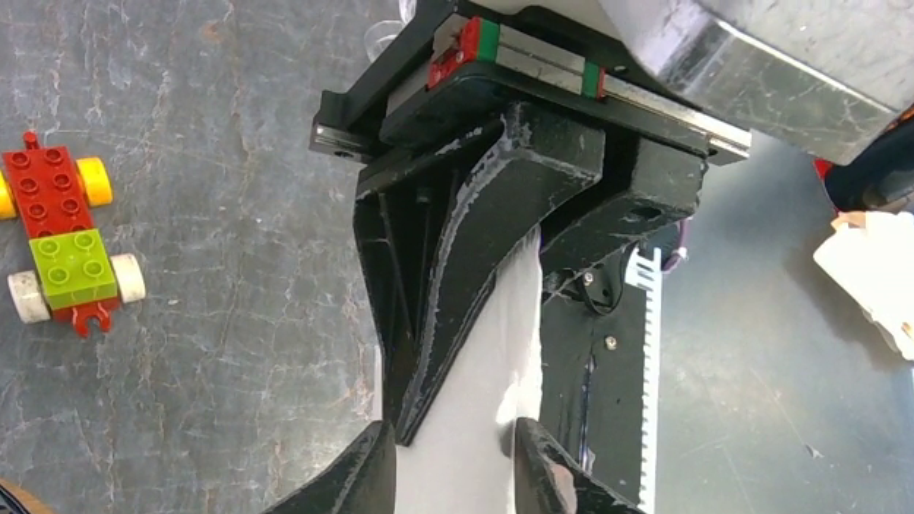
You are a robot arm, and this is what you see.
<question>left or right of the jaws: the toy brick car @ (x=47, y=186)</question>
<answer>Pretty sure it's left.</answer>
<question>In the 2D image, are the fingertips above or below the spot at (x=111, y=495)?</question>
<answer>In the 2D image, the fingertips are above the spot at (x=111, y=495).</answer>
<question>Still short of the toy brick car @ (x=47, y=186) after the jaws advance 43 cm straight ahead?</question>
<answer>No</answer>
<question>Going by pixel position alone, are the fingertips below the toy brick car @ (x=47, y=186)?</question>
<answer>Yes.</answer>
